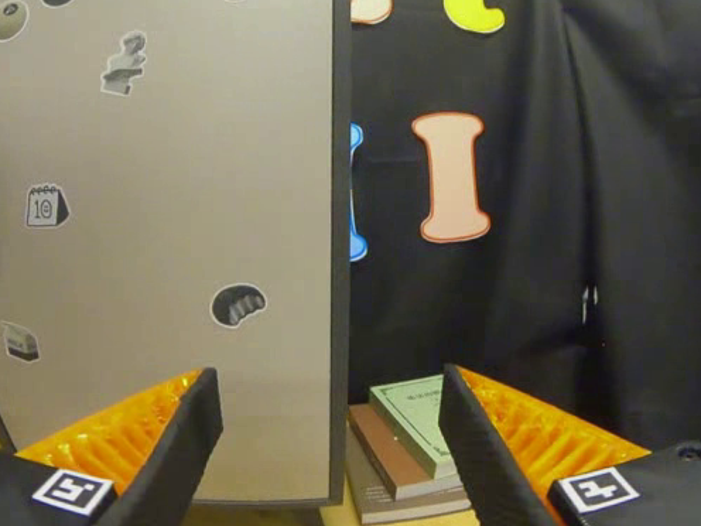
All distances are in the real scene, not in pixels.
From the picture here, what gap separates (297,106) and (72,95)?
19.7cm

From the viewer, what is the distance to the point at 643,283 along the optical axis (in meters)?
0.762

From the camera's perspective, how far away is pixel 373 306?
3.234 ft

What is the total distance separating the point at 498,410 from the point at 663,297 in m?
0.832

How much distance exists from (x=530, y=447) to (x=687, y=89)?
0.899m

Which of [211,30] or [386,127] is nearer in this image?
[211,30]

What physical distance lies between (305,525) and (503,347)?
2.129 ft

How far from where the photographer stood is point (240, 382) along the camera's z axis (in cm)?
39.1

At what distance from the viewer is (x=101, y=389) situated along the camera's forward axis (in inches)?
14.48

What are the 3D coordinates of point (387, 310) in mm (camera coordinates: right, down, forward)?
(83, 120, 994)

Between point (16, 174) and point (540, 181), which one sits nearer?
point (16, 174)

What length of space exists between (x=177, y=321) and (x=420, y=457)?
425 millimetres

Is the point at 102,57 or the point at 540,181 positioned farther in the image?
the point at 540,181

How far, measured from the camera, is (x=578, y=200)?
2.865ft

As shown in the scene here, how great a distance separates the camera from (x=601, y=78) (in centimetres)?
77.7

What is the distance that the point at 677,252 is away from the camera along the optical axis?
70.3 centimetres

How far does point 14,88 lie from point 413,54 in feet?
2.658

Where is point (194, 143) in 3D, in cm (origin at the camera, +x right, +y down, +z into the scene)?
(-12.6, -10.6, 33.5)

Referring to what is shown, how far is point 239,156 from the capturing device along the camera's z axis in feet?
1.132

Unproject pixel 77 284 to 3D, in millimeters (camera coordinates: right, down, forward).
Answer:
(-235, 31, 343)

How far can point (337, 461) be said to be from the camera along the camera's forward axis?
433 millimetres
